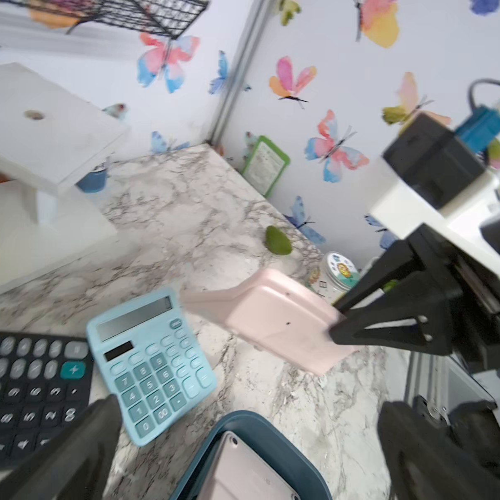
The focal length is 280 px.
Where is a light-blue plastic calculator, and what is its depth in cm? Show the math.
Location: (151, 361)
Edge pixels: (124, 303), (178, 418)
Size in pixels = sqrt((178 - 124)**2 + (418 - 303)**2) = 127 px
Real size ~ 14.5 cm
Depth = focal length * real size / size in pixels = 280 * 14.5 / 127 = 32.0 cm
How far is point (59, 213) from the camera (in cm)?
41.5
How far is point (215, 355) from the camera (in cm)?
41.6
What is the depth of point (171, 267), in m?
0.474
